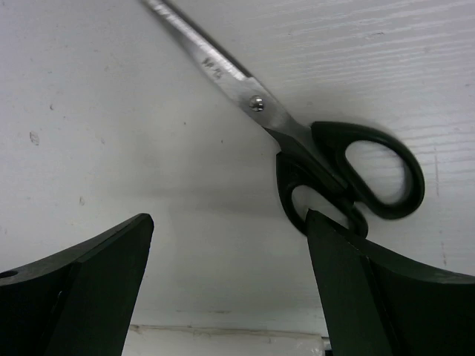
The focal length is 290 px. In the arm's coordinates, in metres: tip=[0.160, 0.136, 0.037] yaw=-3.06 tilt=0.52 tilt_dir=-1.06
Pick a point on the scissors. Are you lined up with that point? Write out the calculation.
Scissors: pixel (312, 159)
Spot straight below the gripper: (236, 203)
Offset right in the picture ≈ 0.040 m
Offset up in the picture ≈ 0.031 m
Picture right, in the arm's axes = (cos(yaw), sin(yaw)) = (cos(-3.06), sin(-3.06)) = (-0.997, -0.082)
Picture up, in the arm's axes = (-sin(yaw), cos(yaw)) = (0.082, -0.997)
Move = offset right × picture right + offset up × picture up = 0.040 × (-0.997, -0.082) + 0.031 × (0.082, -0.997) = (-0.037, -0.034) m
New position = tip + move = (0.160, 0.136) + (-0.037, -0.034) = (0.123, 0.102) m
Length of the move = √((-0.037)² + (-0.034)²) = 0.050 m
Lined up (within 0.02 m)? 0.050 ≥ 0.02, so no
